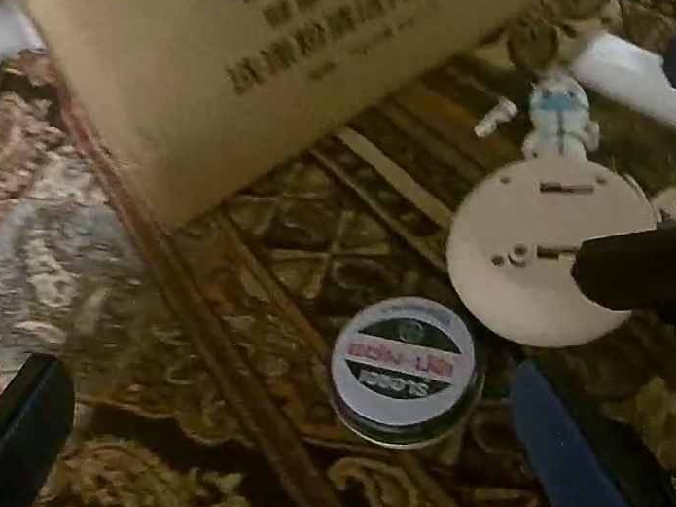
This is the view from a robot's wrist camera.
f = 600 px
The real width of the round balm tin near column 404, row 363 is roughly 4.5cm.
The camera is separated from the round balm tin near column 404, row 363 by 17.2cm.
